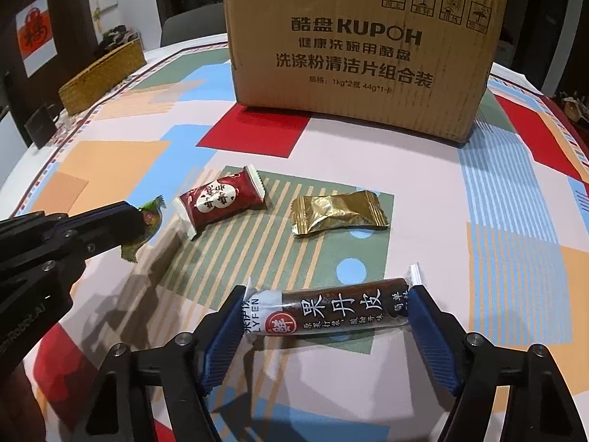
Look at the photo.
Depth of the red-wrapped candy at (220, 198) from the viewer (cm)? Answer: Its depth is about 14.5 cm.
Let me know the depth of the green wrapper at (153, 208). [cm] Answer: Close to 11.4 cm.
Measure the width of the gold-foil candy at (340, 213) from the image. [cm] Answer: About 2.2 cm.
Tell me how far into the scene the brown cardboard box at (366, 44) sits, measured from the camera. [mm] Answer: 157 mm, roughly.
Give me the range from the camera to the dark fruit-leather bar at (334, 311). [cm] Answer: I'd estimate 10.4 cm.
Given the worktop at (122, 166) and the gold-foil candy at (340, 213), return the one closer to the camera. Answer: The gold-foil candy is nearer.
